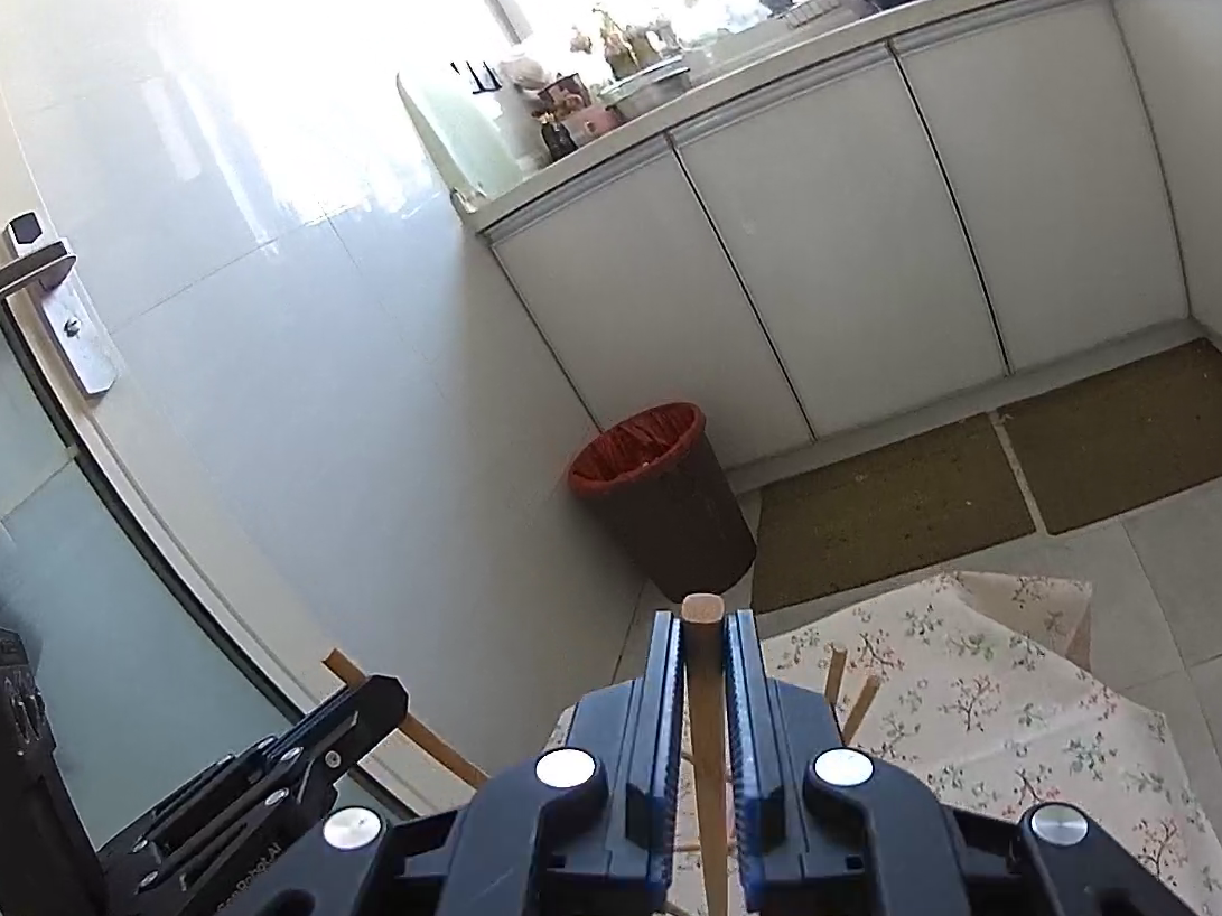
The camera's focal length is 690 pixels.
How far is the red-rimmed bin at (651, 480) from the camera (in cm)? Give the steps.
Actual size ~ 22.4 cm
Edge pixels: (608, 531), (728, 483)
Size in pixels = sqrt((728 - 608)**2 + (531 - 483)**2) = 129 px
Depth = focal length * actual size / size in pixels = 690 * 22.4 / 129 = 119.8 cm
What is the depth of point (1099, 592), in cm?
83.5
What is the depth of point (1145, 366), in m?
1.158
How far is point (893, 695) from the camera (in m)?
0.567
